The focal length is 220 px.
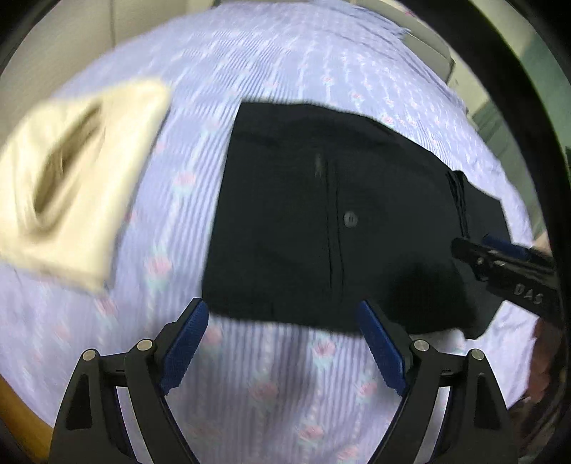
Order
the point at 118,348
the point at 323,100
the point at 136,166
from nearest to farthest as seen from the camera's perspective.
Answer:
the point at 118,348 < the point at 136,166 < the point at 323,100

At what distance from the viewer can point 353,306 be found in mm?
189

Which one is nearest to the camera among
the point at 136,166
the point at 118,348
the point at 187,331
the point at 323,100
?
the point at 187,331

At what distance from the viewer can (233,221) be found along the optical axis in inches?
7.76

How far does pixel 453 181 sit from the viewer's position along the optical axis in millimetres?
307

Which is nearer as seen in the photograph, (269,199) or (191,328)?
(191,328)

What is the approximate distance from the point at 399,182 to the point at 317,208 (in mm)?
134

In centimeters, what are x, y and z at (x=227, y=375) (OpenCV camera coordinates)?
(-4.8, 11.2, 15.6)

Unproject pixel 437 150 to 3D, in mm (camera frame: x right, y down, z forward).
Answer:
(322, -192, 356)

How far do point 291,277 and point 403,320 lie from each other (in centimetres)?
12.5

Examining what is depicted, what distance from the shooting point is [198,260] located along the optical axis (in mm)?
188

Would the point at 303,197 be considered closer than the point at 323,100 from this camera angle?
Yes

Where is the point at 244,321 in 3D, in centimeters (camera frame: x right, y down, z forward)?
(-3.4, 6.7, 17.7)

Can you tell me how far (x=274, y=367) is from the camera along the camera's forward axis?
16.7 cm

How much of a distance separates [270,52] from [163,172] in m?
0.434

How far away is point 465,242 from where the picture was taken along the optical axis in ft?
0.512

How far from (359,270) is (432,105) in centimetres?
73.4

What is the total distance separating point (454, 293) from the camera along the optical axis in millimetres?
213

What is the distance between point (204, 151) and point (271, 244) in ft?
0.459

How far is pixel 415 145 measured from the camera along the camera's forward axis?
0.306 meters

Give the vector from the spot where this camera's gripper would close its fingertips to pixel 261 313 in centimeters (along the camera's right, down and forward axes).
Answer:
(-1.9, 2.6, 4.8)

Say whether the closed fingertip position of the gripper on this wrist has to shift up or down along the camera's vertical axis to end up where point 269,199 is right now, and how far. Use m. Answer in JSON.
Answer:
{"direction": "up", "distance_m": 0.077}

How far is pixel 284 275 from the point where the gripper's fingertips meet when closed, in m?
0.060

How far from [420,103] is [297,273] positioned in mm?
656

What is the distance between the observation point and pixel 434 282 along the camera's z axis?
8.43 inches

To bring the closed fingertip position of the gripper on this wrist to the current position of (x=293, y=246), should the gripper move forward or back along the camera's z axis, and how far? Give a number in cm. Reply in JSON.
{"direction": "forward", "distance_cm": 7.1}
